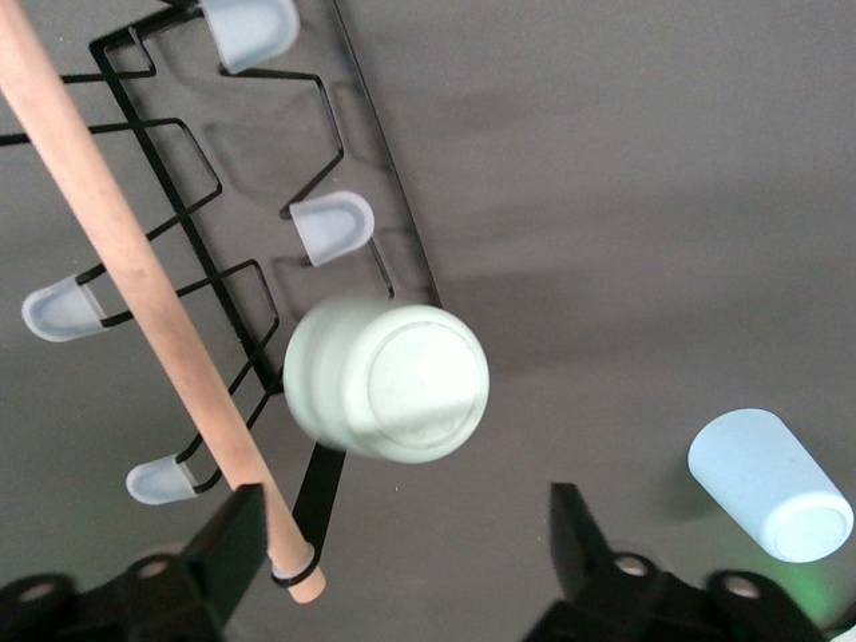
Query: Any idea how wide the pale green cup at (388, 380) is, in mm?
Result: ~60 mm.
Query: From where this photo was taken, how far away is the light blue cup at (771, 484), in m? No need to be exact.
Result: ~0.33 m.
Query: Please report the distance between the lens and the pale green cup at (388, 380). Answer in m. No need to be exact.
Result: ~0.19 m.
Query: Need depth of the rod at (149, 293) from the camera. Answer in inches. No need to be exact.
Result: ~6 in.
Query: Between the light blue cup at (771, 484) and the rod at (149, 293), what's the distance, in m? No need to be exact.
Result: ~0.36 m.
